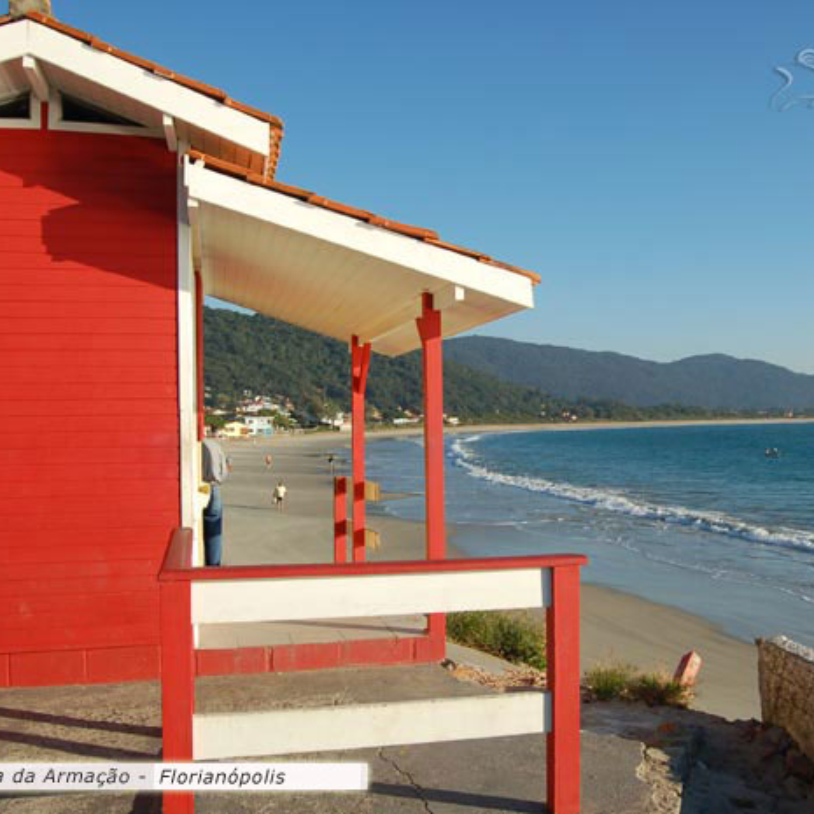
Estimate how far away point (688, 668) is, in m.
8.203
